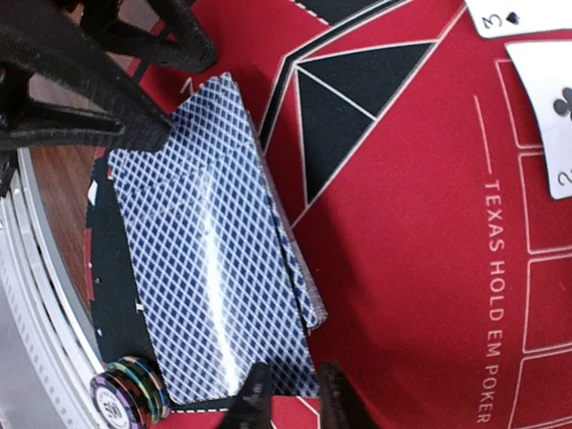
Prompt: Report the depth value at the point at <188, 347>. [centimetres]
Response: 9.7 centimetres

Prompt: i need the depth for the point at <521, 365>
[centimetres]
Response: 7.9 centimetres

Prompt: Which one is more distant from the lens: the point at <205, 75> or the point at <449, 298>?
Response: the point at <205, 75>

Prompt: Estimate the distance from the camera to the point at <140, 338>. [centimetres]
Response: 13.8 centimetres

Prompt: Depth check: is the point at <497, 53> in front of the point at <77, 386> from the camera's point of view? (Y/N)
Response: Y

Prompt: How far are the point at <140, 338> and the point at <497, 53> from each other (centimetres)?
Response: 20.9 centimetres

